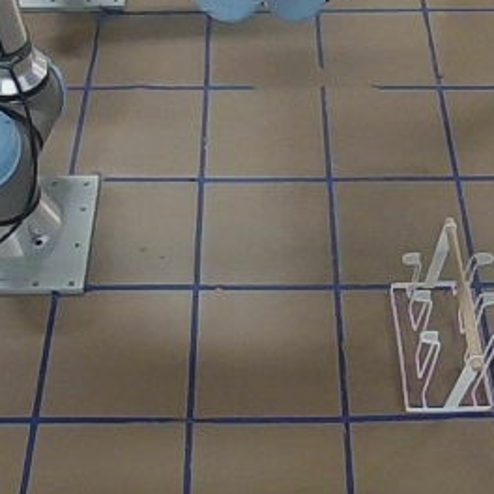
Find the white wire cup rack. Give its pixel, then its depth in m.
(446, 348), 1.111 m
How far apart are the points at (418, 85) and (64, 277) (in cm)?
81.1
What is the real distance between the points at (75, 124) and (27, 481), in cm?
71.9
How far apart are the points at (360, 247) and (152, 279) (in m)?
0.368
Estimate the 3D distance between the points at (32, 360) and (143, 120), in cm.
54.4
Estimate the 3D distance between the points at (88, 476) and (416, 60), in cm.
106.0
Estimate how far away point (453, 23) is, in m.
1.510
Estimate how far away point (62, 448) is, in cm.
104.2
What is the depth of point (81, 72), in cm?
144.3
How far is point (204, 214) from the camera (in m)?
1.256
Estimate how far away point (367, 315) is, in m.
1.148
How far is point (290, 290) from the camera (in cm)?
117.9
